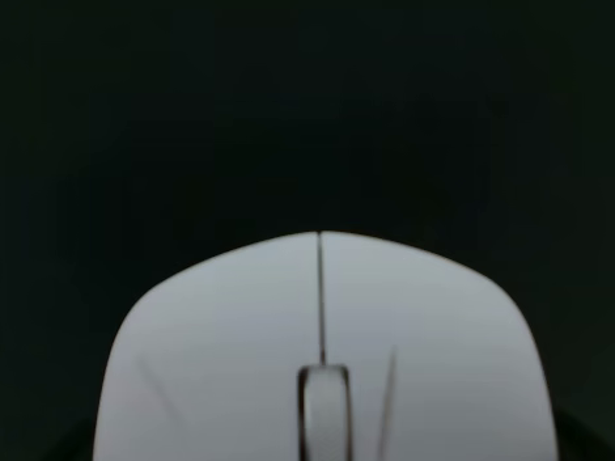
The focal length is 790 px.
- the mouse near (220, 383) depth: 3.8 in.
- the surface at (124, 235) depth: 5.7 in.
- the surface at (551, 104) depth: 6.0 in.
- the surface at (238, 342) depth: 3.8 in.
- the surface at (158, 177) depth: 5.7 in.
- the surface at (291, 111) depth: 5.7 in.
